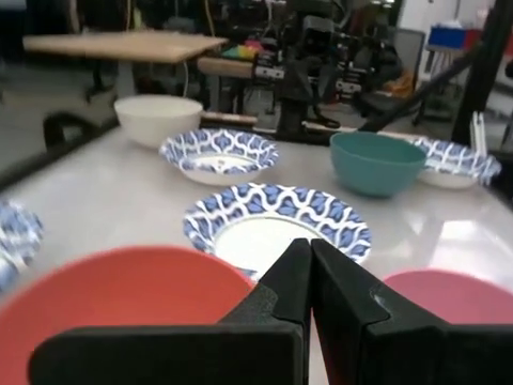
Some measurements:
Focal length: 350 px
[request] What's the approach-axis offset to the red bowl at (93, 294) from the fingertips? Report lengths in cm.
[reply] 8.3 cm forward.
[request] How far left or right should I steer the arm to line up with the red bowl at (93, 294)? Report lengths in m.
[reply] Probably 0.125 m to the left.
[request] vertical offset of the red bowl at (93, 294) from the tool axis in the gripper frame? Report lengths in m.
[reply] It's 0.076 m down in the gripper's frame.
